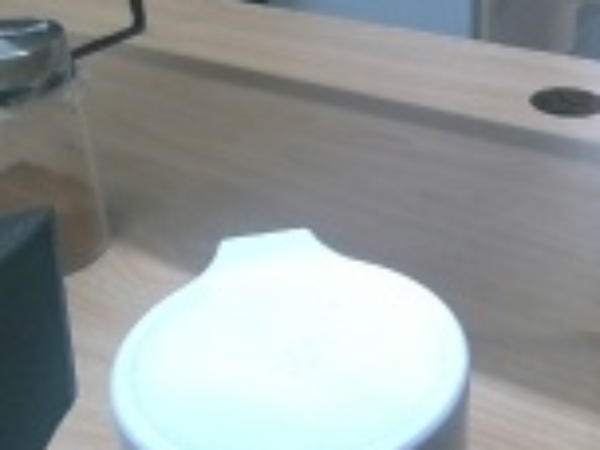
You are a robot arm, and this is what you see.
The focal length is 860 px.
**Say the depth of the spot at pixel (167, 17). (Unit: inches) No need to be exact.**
37 in

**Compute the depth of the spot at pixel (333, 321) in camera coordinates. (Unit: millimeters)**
172 mm

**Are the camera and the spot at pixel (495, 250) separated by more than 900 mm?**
No

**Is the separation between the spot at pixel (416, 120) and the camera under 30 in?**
Yes

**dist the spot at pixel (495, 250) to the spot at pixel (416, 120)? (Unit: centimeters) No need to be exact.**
20 cm

